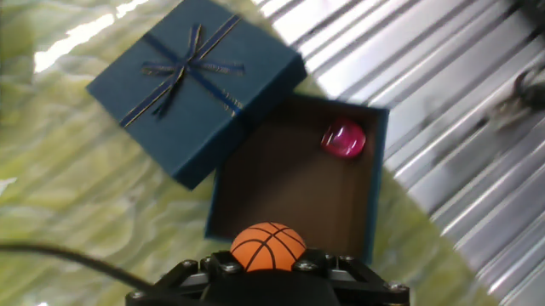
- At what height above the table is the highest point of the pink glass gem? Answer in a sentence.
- Measured up from the table, the highest point of the pink glass gem is at 2.2 cm.
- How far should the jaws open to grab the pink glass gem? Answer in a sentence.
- The width of the pink glass gem is 4.0 cm.
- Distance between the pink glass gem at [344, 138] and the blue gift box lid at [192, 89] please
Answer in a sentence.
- The pink glass gem at [344, 138] and the blue gift box lid at [192, 89] are 16.0 cm apart.
